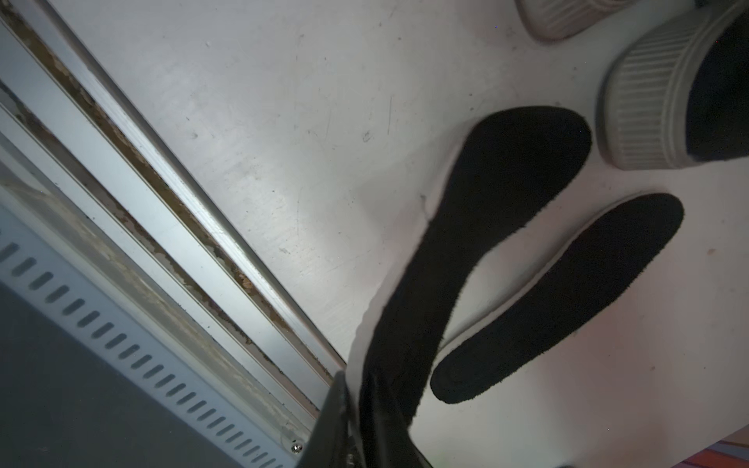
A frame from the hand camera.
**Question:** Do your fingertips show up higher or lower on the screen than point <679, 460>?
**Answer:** higher

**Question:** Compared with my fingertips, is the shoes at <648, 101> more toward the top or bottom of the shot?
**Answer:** top

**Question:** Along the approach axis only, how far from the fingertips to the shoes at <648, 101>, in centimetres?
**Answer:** 9.9

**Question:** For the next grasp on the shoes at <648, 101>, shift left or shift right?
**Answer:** right

